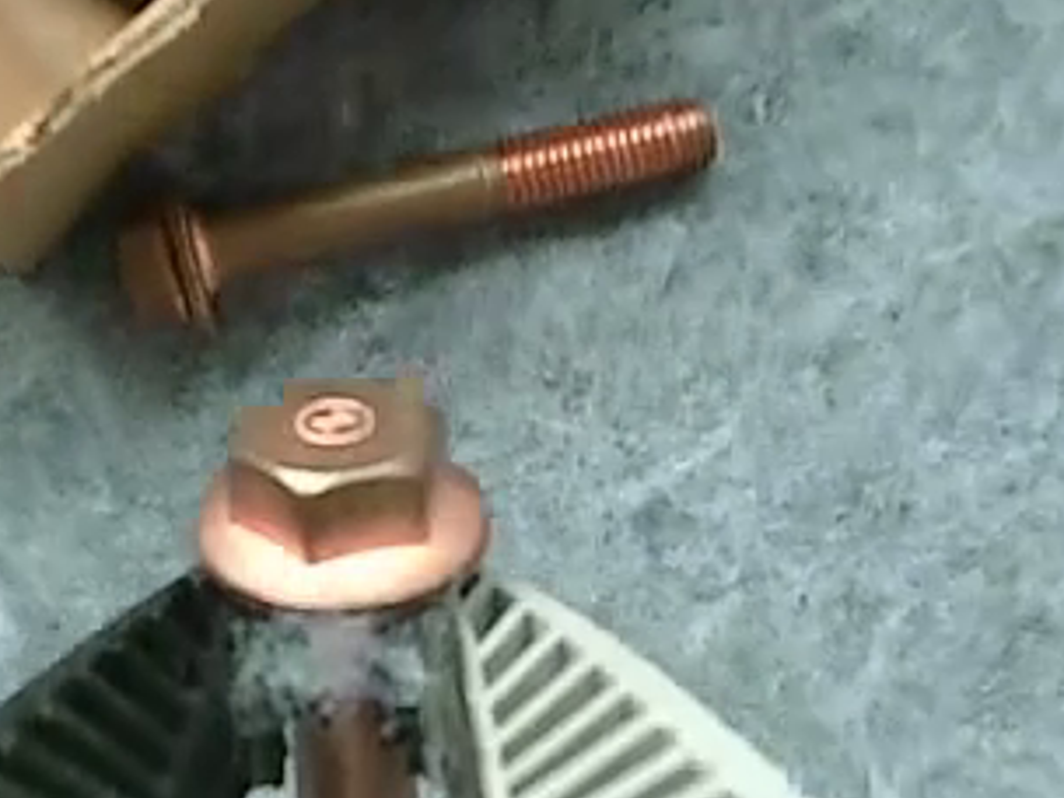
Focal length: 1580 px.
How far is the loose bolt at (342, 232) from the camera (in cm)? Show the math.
True size ~ 7.5 cm
Endpoints: (121, 279), (717, 154)
Size in the image = sqrt((717 - 121)**2 + (279 - 154)**2) = 609 px
Depth = focal length * true size / size in the image = 1580 * 7.5 / 609 = 19.5 cm
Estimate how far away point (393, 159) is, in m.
0.204
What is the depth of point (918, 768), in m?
0.199
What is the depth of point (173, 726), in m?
0.107
